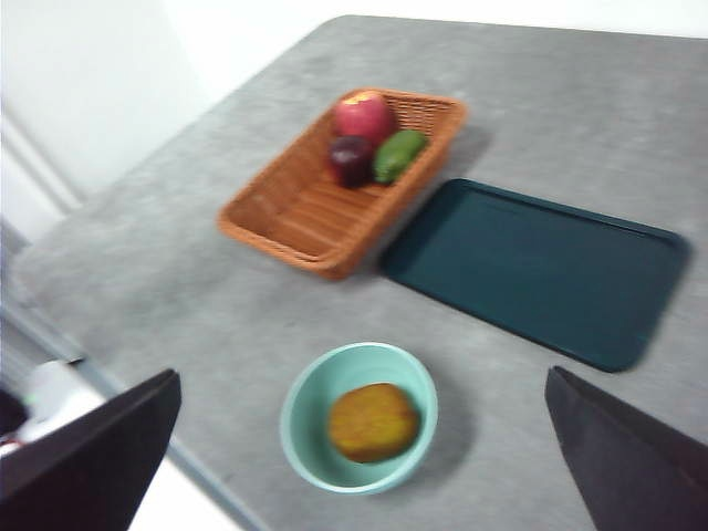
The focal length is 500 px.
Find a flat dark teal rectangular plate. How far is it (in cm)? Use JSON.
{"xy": [537, 269], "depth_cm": 48.6}
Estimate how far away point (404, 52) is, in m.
0.848
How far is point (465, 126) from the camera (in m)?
0.670
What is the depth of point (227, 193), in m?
0.714
